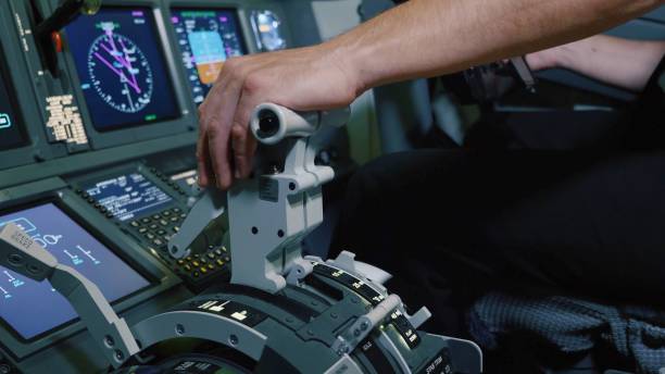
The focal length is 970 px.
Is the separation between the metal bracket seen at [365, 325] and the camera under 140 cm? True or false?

true

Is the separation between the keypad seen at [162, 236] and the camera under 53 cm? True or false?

false

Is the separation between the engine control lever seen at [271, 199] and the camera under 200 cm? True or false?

true

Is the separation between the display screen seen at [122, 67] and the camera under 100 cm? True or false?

false

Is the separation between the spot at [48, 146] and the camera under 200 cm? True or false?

true

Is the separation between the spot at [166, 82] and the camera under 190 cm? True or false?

true

